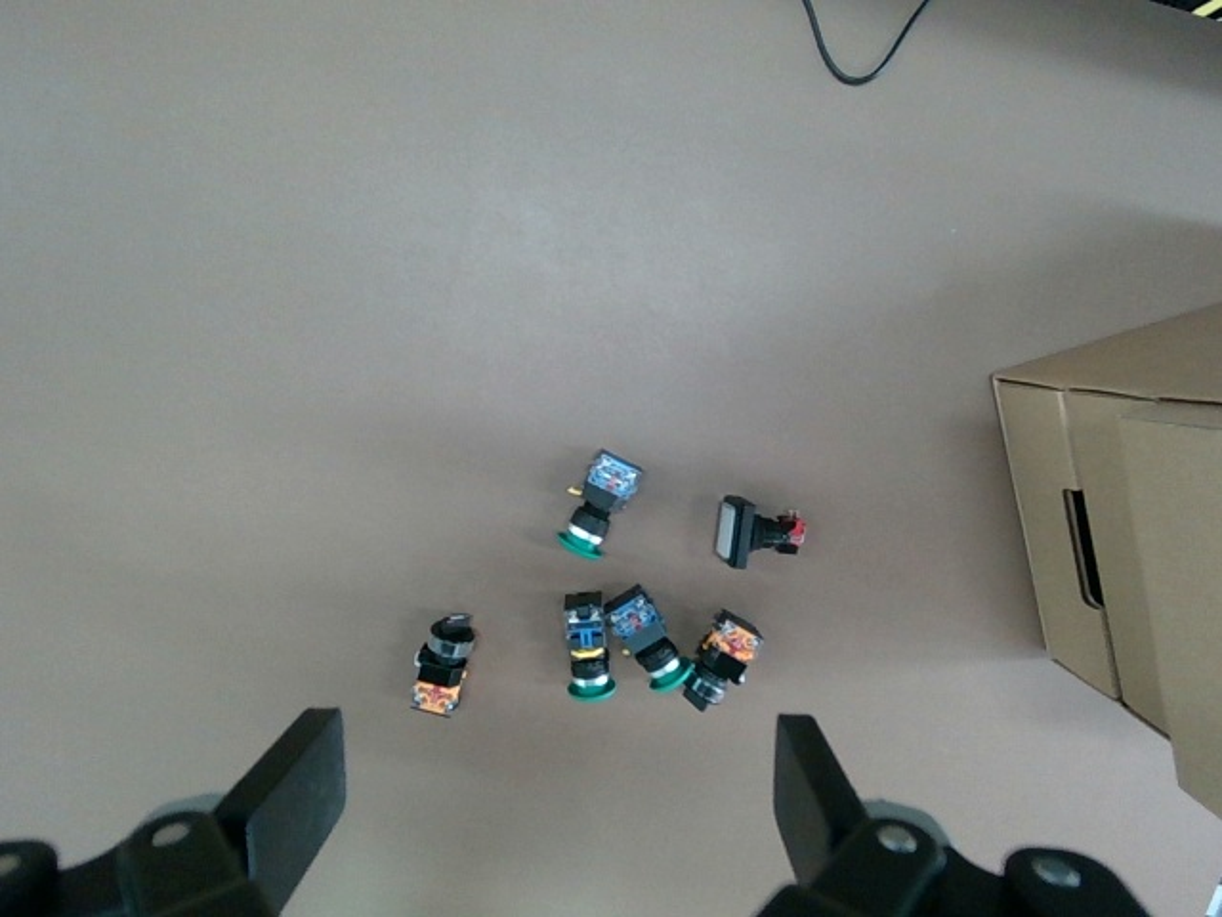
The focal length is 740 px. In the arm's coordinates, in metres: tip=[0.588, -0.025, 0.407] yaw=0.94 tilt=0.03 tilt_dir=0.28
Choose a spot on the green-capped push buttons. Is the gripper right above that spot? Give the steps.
Green-capped push buttons: pixel (640, 621)
Going straight down, the gripper lands at: (582, 467)
Error right in the picture: about 0.042 m
Error up in the picture: about -0.115 m
Picture right, in the arm's axes = (cos(yaw), sin(yaw)) = (cos(0.94), sin(0.94)) = (0.590, 0.808)
Picture up, in the arm's axes = (-sin(yaw), cos(yaw)) = (-0.808, 0.590)
Move = error right * picture right + error up * picture up = 0.042 * (0.590, 0.808) + (-0.115) * (-0.808, 0.590) = (0.118, -0.034) m
New position = tip + move = (0.588, -0.025) + (0.118, -0.034) = (0.706, -0.059) m
Length of the move = sqrt(0.118^2 + (-0.034)^2) = 0.123 m
Lined up (within 0.02 m)? 0.123 >= 0.02, so no
